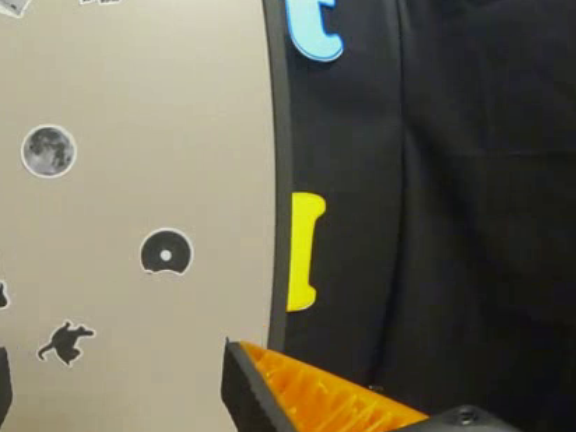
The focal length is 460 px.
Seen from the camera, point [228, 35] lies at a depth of 35.4 cm.
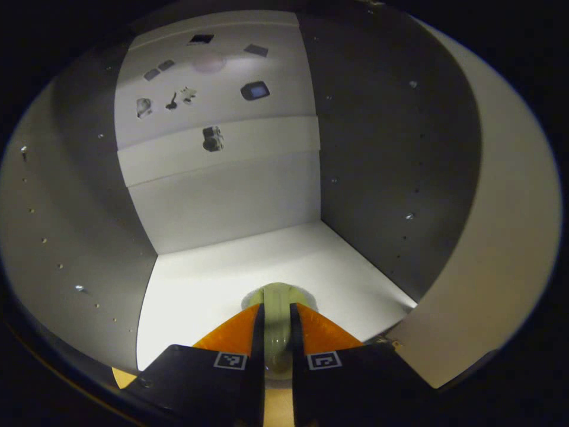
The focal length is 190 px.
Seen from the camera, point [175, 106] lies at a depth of 22.3 cm.
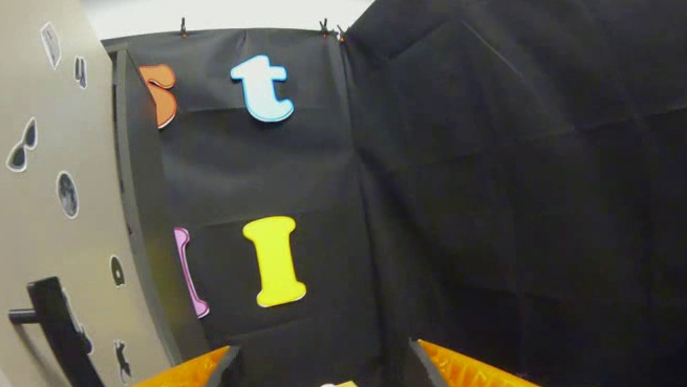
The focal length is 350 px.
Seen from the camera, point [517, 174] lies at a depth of 61.4 cm.
